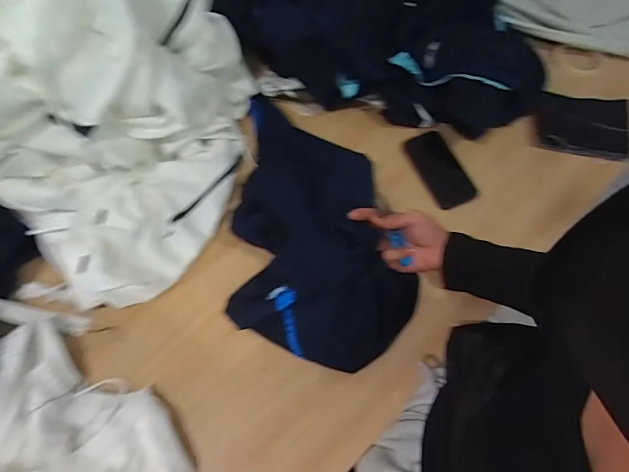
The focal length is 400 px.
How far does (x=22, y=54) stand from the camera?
0.545 meters

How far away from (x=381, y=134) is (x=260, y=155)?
0.231 meters

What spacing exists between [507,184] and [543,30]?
14.34 inches

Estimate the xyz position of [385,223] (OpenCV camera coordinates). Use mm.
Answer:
(105, -19, 598)

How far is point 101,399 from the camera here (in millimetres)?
555

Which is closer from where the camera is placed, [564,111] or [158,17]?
[158,17]

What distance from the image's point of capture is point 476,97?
71.5 cm

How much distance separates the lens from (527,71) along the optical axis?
0.744m

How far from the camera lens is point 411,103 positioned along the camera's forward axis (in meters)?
0.728

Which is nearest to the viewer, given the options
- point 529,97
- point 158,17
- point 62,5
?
point 62,5

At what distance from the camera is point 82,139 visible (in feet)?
1.909

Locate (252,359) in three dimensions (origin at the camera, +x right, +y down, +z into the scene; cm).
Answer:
(-9.0, 18.1, 59.0)

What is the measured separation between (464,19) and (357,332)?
24.39 inches

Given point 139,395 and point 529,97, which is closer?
point 139,395

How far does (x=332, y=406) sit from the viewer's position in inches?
22.29

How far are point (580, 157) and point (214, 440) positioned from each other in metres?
0.768

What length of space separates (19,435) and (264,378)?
32.0 centimetres

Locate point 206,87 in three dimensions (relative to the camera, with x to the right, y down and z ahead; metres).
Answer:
(-0.190, -0.261, 0.713)

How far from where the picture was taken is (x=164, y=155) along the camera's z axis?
0.698 metres

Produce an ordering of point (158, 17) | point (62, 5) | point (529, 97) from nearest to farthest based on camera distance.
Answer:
point (62, 5) → point (158, 17) → point (529, 97)

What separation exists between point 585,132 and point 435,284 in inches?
16.77

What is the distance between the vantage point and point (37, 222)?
62.7 cm

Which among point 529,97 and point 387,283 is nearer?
point 387,283
